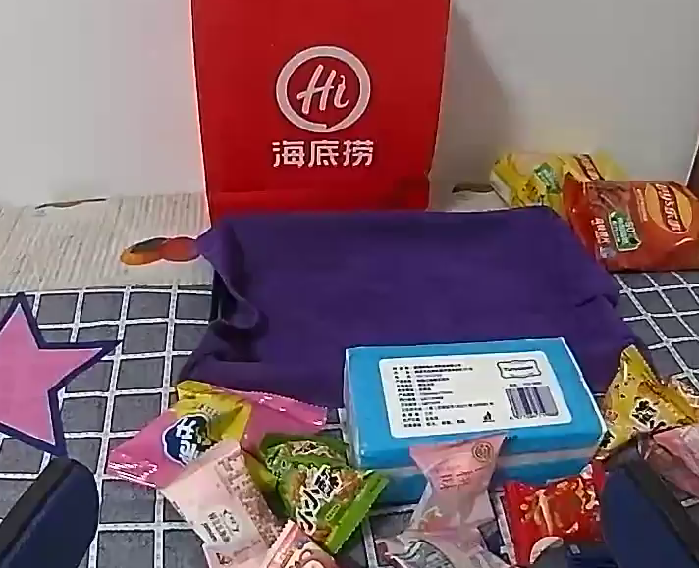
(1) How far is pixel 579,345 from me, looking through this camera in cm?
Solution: Approx. 47.3 cm.
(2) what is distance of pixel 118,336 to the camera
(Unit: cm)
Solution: Approx. 46.8 cm.
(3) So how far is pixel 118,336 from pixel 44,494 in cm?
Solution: Approx. 40.7 cm.
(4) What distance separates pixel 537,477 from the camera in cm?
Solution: Approx. 36.2 cm.
